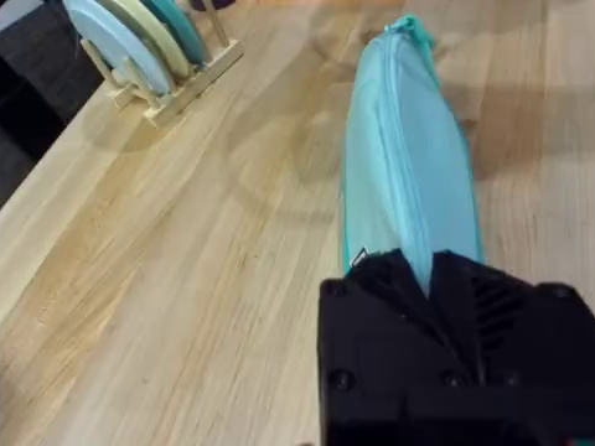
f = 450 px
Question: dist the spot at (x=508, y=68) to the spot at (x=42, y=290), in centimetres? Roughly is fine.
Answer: Close to 42 centimetres.

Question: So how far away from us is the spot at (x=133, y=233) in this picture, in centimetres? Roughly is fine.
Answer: The depth is 37 centimetres.

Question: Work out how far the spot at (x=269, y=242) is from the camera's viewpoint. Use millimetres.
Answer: Maybe 333 millimetres.

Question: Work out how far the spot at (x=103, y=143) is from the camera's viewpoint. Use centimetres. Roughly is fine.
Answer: Somewhere near 45 centimetres.

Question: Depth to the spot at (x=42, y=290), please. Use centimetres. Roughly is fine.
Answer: The spot at (x=42, y=290) sits about 36 centimetres away.

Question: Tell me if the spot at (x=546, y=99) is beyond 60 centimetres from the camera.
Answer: nope

